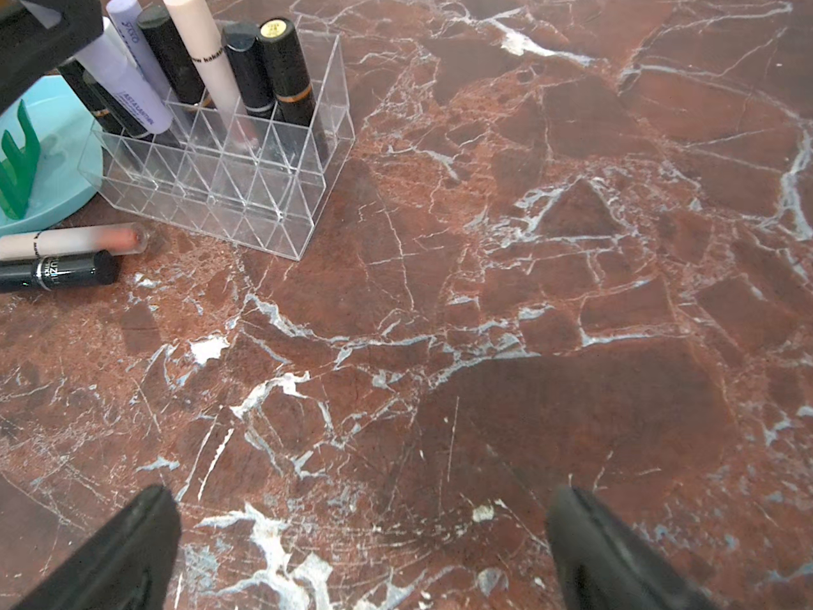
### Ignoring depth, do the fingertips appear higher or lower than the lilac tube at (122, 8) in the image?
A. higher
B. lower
B.

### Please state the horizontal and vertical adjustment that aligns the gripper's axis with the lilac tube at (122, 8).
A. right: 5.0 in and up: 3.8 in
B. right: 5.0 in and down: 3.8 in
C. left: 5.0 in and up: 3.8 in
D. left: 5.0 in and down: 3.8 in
C.

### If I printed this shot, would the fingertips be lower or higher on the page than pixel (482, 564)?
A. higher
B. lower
A.

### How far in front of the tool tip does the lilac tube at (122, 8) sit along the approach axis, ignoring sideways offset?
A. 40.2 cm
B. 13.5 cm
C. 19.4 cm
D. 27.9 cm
C.

